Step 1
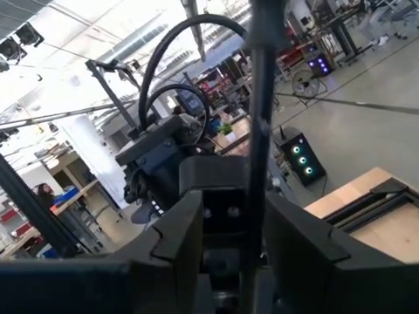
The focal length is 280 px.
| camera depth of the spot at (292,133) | 273 centimeters |
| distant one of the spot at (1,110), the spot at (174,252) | The spot at (1,110) |
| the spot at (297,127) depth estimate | 453 centimeters |
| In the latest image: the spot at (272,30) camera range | 8 centimeters |
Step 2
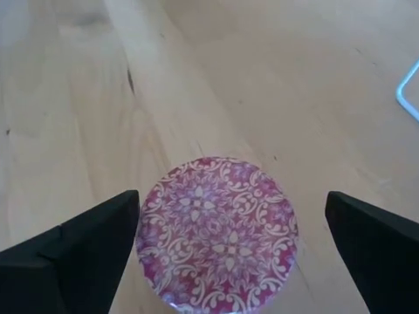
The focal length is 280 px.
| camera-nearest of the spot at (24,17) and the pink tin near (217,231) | The pink tin near (217,231) |
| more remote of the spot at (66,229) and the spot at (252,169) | The spot at (252,169) |
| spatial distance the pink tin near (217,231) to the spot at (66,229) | 5 centimeters |
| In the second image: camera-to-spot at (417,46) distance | 21 centimeters |
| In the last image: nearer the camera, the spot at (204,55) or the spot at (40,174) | The spot at (40,174) |
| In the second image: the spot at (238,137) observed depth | 17 centimeters |
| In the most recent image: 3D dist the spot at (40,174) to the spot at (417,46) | 27 centimeters |
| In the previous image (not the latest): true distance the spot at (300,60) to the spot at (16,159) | 575 centimeters |
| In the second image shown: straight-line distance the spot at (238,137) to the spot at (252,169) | 6 centimeters |
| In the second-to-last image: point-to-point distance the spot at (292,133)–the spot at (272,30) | 277 centimeters |
